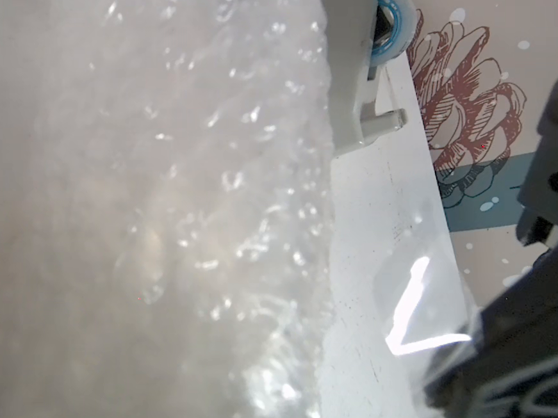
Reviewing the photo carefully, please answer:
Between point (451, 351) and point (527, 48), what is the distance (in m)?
0.66

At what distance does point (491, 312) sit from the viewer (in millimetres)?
106

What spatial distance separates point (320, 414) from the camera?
24.3 cm

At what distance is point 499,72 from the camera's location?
0.68m

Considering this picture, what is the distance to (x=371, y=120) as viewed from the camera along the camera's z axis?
0.31 meters

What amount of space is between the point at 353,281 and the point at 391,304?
79 millimetres

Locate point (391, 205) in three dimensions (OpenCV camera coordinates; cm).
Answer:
(9.1, -0.4, 43.8)

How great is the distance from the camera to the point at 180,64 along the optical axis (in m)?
0.07

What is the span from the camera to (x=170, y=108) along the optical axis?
2.74 inches

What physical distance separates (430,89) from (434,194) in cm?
17.5

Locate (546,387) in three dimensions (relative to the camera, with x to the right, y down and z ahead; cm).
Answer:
(5.1, 3.4, 11.1)

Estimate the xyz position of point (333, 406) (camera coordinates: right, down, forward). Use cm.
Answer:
(2.5, 10.0, 25.8)

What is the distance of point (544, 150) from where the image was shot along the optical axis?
16.6 centimetres

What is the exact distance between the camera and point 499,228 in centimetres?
71.7

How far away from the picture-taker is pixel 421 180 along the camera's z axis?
1.891 feet

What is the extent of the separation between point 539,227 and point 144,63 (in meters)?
0.16
